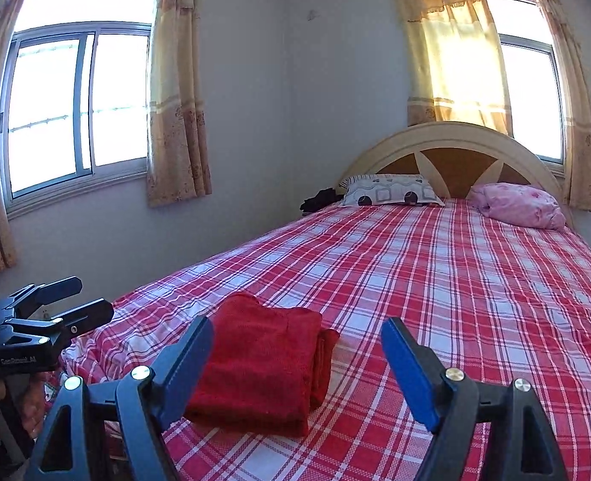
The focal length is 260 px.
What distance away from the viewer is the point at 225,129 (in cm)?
170.3

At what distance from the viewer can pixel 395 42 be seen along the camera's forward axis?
1492mm

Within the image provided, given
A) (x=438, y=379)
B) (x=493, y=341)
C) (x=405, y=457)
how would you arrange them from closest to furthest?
(x=438, y=379), (x=405, y=457), (x=493, y=341)

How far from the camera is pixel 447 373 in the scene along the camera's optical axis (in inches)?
2.88

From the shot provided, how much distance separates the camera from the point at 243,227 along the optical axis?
196.9cm

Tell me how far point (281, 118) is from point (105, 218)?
1.677 meters

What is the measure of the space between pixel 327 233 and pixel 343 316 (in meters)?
0.554

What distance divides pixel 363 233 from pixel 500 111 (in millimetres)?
1463

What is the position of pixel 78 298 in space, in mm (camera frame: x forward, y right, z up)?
(1015, -1162, -296)

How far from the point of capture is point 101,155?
44.87 inches

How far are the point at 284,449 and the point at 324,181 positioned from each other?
2.130 meters

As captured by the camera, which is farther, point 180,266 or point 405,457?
point 180,266

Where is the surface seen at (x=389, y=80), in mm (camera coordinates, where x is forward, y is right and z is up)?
(1645, 720, 1239)

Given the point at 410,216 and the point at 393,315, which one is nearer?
the point at 393,315

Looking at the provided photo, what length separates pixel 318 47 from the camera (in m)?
1.847

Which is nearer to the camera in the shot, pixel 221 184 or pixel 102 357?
pixel 102 357

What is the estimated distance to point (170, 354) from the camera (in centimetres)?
8.7

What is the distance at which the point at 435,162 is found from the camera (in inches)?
63.05

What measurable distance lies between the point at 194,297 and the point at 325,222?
71.9cm

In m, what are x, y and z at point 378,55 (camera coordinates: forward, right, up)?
(1.615, 0.648, 1.465)

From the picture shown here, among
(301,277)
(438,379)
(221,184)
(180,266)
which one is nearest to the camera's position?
(438,379)

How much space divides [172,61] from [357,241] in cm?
143.3

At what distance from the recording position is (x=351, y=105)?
1.884 meters
